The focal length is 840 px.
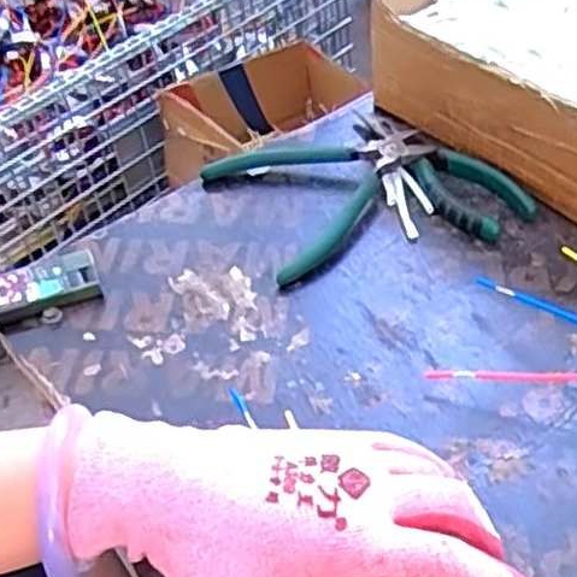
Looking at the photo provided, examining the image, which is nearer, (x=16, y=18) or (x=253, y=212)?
(x=253, y=212)

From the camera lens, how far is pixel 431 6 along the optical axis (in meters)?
0.584

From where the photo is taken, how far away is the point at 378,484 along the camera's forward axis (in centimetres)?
32.5

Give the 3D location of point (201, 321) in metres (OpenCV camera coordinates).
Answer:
(-0.049, 0.018, 0.489)

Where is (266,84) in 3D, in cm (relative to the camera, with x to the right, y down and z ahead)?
(-3.0, -30.2, 123.9)

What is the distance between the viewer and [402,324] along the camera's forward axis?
1.565 ft

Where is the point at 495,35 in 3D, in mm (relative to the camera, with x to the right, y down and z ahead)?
(138, -168, 545)

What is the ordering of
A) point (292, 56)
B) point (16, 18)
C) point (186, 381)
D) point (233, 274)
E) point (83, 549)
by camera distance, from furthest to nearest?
1. point (16, 18)
2. point (292, 56)
3. point (233, 274)
4. point (186, 381)
5. point (83, 549)

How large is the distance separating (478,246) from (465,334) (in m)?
0.070

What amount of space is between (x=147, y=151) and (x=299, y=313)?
0.749 meters

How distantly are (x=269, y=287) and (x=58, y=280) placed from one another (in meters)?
0.123

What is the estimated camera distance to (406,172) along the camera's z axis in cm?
55.1

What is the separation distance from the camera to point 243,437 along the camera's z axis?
1.113 ft

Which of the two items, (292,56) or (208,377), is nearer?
(208,377)

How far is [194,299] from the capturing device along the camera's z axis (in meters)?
0.498

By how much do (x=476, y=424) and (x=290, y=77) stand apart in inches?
35.48

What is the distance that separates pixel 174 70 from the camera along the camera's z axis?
1236 mm

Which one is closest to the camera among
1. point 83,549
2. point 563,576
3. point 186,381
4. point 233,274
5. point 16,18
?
point 83,549

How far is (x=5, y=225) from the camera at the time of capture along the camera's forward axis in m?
1.126

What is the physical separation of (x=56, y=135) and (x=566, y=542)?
2.997 feet

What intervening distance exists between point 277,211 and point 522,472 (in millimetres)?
234

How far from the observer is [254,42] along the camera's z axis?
51.57 inches

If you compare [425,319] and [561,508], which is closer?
[561,508]
